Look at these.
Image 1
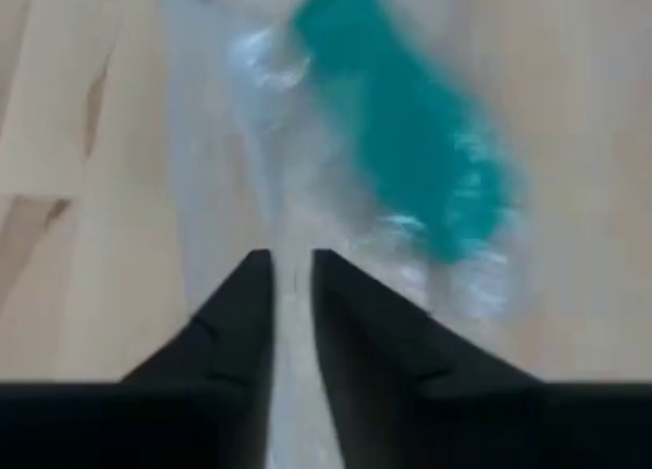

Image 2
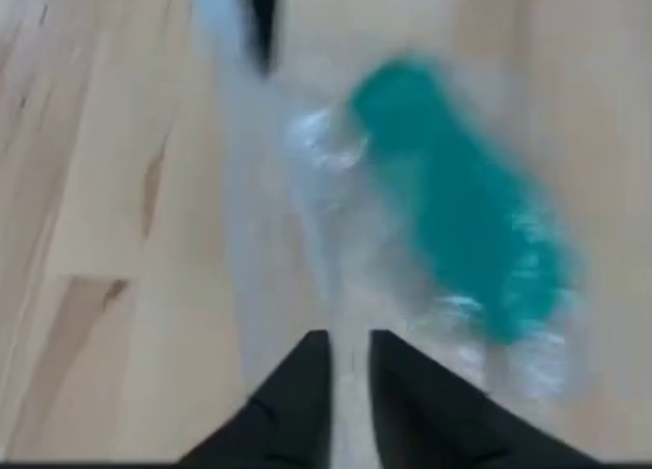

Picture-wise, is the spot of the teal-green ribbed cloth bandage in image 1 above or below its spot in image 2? above
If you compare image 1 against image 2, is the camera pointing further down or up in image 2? up
